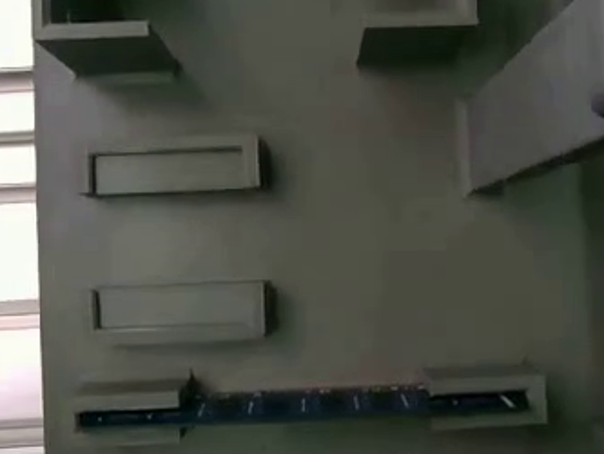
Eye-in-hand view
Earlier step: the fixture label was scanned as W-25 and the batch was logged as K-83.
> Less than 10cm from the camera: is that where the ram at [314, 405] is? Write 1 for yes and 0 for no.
0
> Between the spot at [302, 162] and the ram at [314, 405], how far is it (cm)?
7.8cm
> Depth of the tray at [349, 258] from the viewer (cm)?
23.8cm
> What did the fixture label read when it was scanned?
It read W-25.
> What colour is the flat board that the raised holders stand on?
Grey
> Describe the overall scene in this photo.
A grey board with several raised rectangular holders is seen from above. A long, thin dark blue circuit board sits with its ends in two slotted holders near the bottom, and a grey piece juts in from the right. A bright, striped surface shows along the left edge.
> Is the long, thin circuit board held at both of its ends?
Yes, each end sits in a slotted grey holder.
